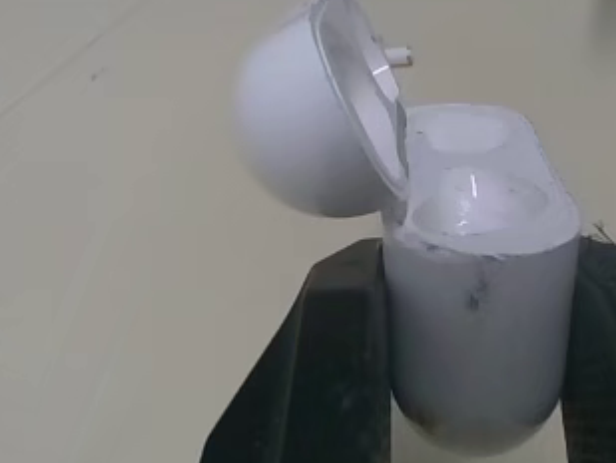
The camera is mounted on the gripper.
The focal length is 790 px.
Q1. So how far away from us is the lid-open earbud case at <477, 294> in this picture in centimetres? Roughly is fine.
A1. About 7 cm.

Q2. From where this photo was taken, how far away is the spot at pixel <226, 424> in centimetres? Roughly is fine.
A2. About 7 cm.

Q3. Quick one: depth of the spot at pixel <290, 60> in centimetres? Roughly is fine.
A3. About 8 cm.

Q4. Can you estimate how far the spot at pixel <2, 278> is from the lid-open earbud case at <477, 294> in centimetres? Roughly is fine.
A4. About 20 cm.

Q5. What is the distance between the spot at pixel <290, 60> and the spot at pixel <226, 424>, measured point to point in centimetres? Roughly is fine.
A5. About 3 cm.

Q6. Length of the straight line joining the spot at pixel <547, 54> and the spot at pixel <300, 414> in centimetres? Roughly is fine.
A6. About 23 cm.

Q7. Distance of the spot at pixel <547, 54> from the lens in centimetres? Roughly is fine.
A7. About 27 cm.

